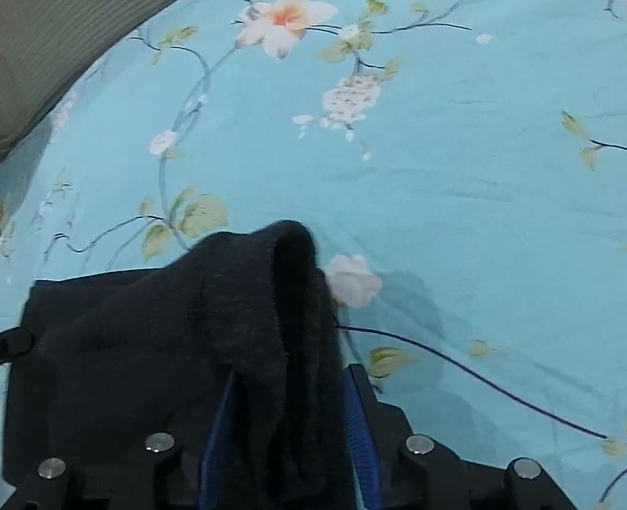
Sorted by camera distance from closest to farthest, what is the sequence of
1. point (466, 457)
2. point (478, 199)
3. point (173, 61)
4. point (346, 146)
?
point (466, 457)
point (478, 199)
point (346, 146)
point (173, 61)

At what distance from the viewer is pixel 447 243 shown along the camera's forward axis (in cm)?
16.6

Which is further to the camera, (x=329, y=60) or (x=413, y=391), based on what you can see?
(x=329, y=60)

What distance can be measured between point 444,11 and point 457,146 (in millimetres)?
145

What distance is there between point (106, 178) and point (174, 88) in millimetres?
121

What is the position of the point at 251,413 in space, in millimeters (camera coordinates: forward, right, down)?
(108, -19, 50)

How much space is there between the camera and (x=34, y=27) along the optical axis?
0.37m

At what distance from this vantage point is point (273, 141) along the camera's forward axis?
256 millimetres

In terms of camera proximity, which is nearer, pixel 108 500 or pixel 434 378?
pixel 108 500

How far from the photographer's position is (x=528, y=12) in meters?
0.20

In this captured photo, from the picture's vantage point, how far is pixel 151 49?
0.39m

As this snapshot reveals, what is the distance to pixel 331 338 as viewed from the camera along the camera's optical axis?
6.17 inches

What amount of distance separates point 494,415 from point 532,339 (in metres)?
0.04

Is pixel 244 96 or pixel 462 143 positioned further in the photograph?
pixel 244 96

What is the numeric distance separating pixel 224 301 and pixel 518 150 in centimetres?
16.3

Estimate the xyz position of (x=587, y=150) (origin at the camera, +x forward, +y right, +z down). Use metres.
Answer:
(0.148, 0.144, -0.057)

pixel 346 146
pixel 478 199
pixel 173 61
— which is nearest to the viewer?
pixel 478 199

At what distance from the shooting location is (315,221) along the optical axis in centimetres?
20.7

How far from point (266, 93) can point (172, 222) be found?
0.13 meters

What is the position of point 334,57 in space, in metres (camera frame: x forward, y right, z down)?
(0.268, 0.019, -0.160)

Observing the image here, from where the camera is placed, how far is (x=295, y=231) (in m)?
0.13

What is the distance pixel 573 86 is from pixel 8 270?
0.65 meters

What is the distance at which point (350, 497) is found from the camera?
12.4 centimetres
